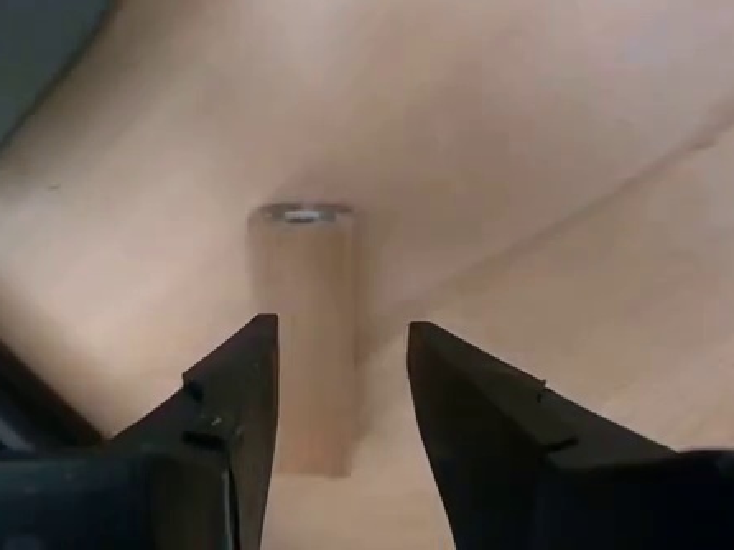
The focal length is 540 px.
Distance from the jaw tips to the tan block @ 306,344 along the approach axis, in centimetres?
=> 2.4 cm
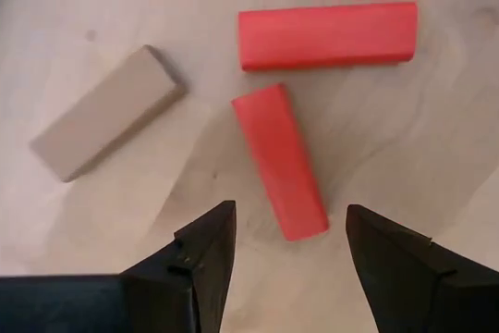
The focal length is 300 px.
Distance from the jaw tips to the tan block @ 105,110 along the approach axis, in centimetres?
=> 4.0 cm
